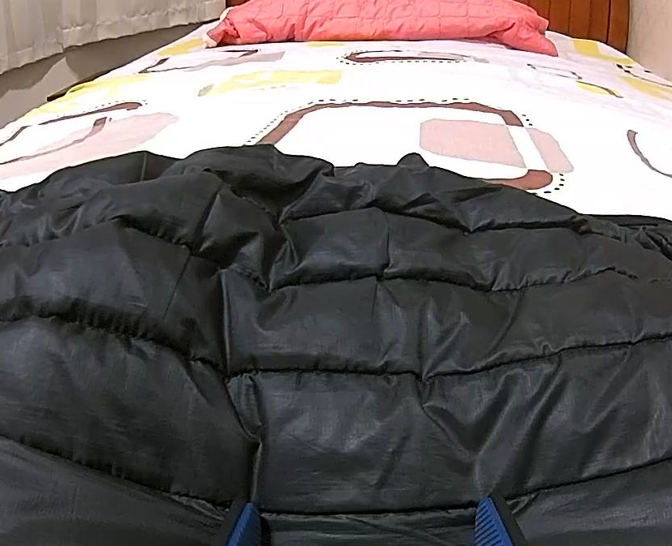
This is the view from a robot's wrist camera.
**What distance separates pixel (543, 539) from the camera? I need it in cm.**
11.2 cm.

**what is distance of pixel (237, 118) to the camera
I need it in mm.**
Pixel (237, 118) sits about 508 mm away.

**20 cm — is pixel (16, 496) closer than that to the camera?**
yes

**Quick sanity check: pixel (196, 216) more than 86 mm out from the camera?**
yes

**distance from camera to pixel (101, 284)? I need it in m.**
Looks like 0.149 m.

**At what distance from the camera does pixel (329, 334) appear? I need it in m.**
It's roughly 0.156 m from the lens.

